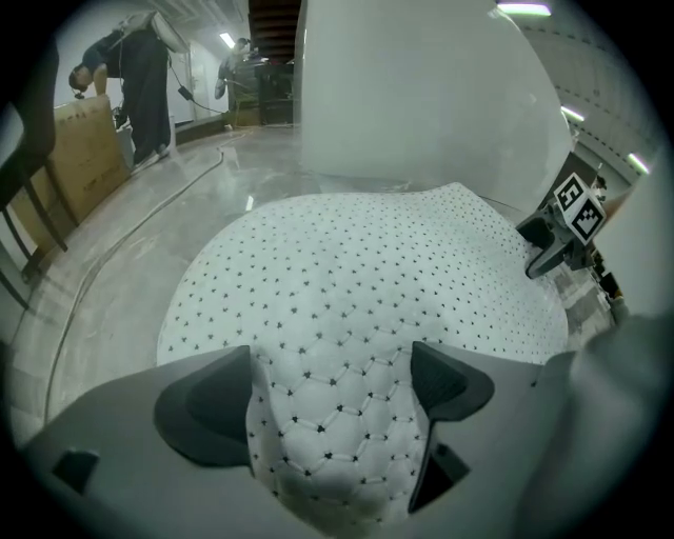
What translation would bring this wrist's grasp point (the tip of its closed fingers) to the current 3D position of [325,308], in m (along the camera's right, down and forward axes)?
(-0.014, -0.023, 0.009)

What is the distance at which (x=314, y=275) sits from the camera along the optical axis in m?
0.138

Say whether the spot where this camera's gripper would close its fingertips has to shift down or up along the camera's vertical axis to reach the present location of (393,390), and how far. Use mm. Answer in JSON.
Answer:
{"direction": "down", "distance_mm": 25}

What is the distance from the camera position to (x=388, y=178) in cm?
33.5

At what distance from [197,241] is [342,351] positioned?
0.202 m

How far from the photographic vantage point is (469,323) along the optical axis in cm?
11.8

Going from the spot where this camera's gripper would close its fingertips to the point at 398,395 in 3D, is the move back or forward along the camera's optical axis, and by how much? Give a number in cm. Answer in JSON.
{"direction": "back", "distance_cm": 2.7}

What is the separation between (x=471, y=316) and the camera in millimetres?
123

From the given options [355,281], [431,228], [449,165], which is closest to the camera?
[355,281]

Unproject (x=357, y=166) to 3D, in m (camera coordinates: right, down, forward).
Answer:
(0.051, -0.222, 0.304)

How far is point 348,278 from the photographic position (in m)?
0.139

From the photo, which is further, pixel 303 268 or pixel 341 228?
pixel 341 228

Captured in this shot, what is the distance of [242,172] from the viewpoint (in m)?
0.308

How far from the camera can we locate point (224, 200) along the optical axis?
22.1 centimetres

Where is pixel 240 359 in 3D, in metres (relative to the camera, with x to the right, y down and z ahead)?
(-0.043, 0.041, 0.061)

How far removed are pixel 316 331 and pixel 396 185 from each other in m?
0.344

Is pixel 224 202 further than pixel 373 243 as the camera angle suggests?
Yes

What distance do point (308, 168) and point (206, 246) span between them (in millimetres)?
278

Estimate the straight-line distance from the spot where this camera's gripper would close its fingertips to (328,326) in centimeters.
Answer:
1.7

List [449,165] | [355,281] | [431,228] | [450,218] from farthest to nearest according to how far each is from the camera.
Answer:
[449,165], [450,218], [431,228], [355,281]

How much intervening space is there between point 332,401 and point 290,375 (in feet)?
0.100

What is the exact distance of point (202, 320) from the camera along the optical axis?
0.327 ft

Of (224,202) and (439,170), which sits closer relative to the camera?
(224,202)

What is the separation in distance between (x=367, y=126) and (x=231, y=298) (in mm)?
355

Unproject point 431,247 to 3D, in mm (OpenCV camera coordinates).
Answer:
(123, -28, 181)

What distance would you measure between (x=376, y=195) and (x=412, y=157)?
0.171 metres

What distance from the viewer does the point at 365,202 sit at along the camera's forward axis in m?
0.234
